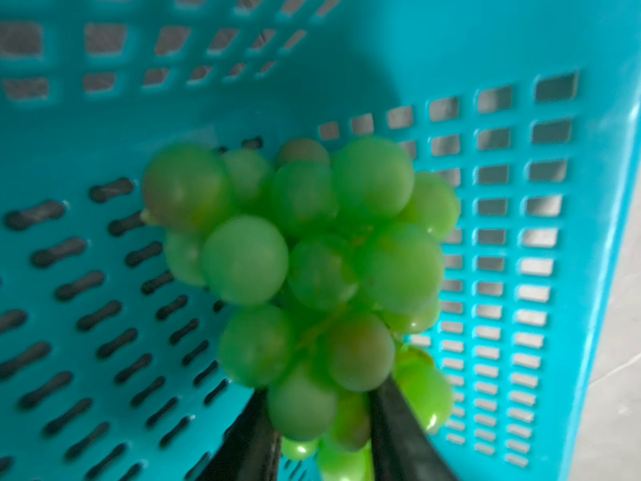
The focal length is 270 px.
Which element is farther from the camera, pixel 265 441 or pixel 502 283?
pixel 502 283

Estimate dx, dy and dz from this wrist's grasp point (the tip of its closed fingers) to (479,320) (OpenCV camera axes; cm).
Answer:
(6.5, -1.6, 1.5)

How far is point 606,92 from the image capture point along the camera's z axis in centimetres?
6.0

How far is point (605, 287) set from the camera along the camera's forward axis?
0.277ft

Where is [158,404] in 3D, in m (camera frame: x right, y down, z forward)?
(-0.049, 0.047, 0.085)

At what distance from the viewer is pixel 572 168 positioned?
0.072m

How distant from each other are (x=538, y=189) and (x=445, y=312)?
6.1cm

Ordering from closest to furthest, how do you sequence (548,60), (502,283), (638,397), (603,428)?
(548,60) < (502,283) < (638,397) < (603,428)

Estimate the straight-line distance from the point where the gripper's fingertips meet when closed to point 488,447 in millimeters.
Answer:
113

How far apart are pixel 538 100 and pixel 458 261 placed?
0.058m

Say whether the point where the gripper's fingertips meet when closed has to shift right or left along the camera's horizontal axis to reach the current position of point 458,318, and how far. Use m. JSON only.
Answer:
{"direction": "right", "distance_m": 0.058}

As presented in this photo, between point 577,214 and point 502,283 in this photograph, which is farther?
point 502,283

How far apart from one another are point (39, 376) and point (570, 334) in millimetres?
157

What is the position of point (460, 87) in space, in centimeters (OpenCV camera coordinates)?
(4.0, -4.0, 7.4)

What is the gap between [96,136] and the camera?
0.065 metres

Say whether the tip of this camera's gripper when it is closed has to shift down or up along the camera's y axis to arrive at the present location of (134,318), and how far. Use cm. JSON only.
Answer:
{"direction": "up", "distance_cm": 2.7}

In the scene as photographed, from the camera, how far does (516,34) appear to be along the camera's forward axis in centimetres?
6.1

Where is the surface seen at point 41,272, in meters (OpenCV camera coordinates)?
(-0.063, 0.007, 0.062)

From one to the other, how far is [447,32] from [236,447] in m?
0.106

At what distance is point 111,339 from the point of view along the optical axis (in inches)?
2.89

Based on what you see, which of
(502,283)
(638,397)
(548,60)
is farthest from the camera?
(638,397)

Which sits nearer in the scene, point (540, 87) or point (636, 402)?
point (540, 87)

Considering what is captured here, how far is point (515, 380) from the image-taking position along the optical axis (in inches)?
4.74

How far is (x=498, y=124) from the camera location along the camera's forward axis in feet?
0.245

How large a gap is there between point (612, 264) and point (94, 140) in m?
0.147

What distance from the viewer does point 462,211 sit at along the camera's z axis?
0.094 m

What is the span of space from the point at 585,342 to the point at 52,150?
0.543ft
